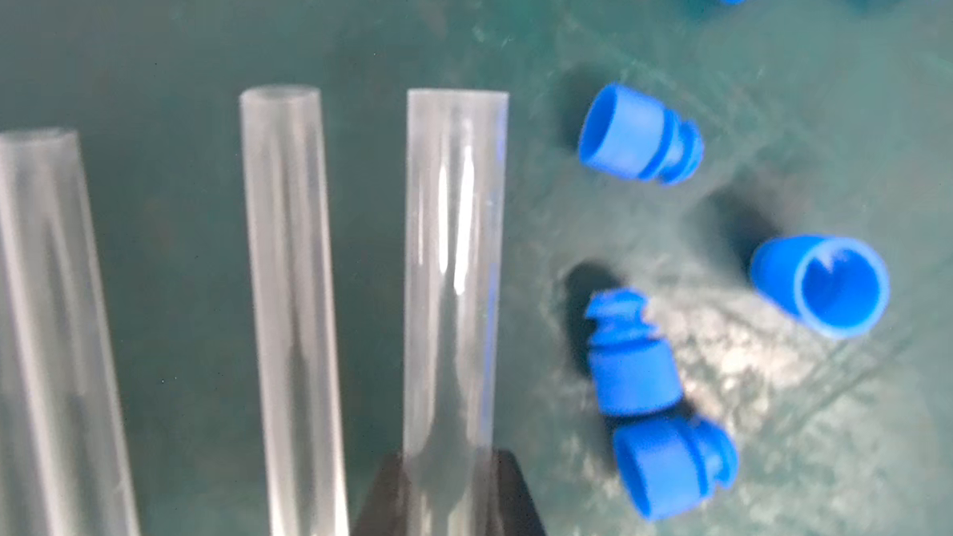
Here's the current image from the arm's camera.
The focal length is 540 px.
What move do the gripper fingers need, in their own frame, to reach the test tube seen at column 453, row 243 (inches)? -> Right: 0.1 in, up: 1.2 in, forward: 1.2 in.
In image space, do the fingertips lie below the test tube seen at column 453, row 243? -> Yes.
